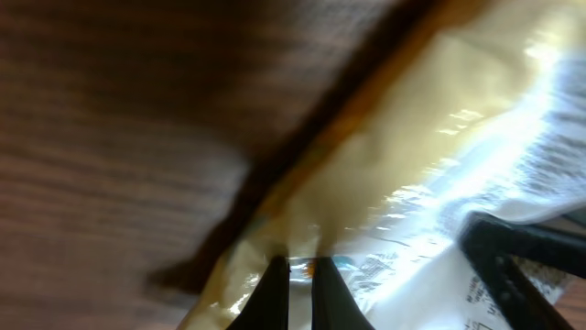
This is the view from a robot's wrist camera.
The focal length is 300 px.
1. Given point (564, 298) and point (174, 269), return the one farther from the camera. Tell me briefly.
Of the pair point (564, 298) and point (174, 269), the one farther out is point (564, 298).
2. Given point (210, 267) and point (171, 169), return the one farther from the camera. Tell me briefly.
Of the pair point (210, 267) and point (171, 169), the one farther out is point (210, 267).
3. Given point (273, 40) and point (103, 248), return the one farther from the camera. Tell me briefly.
Of the pair point (273, 40) and point (103, 248), the one farther out is point (103, 248).
